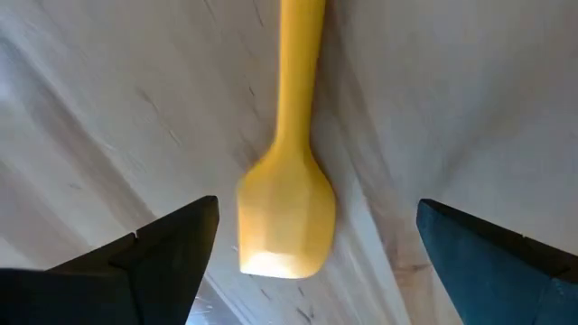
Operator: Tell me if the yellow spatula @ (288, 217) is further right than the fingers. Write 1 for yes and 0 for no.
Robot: 0
